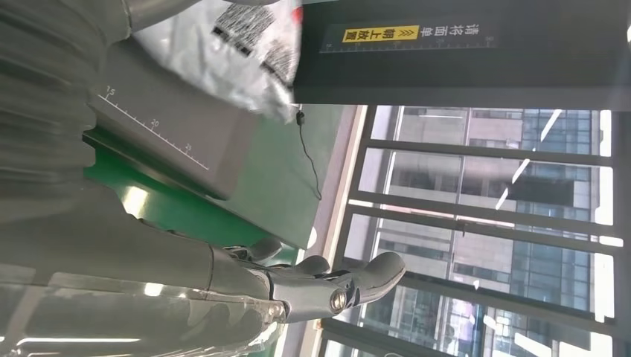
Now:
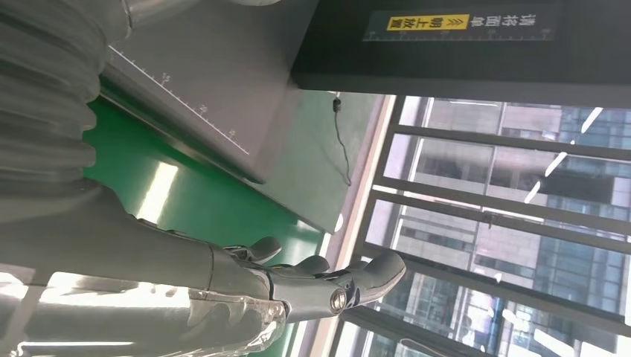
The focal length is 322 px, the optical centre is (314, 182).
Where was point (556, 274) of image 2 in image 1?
[530, 277]
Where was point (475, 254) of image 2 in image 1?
[453, 263]
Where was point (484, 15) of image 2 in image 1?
[432, 26]
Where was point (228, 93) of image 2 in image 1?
[183, 107]
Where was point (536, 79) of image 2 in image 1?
[485, 83]
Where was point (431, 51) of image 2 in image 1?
[386, 61]
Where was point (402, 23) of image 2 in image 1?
[356, 35]
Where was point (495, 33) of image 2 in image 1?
[443, 42]
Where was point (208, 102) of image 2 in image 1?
[161, 118]
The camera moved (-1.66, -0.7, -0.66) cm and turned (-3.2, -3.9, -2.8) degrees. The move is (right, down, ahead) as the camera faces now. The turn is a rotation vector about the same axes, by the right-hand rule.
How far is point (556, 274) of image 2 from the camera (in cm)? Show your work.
In image 1: (530, 277)
Lens distortion: small
Corrected for the turn = (530, 277) rotated by (3.2, 3.9, 2.8) degrees = (555, 273)
Parallax in x = 555 - 556 = -1 px, too small to triangulate
Depth by eye ~ 234.3 cm
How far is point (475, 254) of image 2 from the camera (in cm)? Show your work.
In image 1: (453, 263)
Lens distortion: small
Corrected for the turn = (453, 263) rotated by (3.2, 3.9, 2.8) degrees = (474, 254)
Parallax in x = 474 - 475 = -1 px, too small to triangulate
Depth by eye ~ 256.7 cm
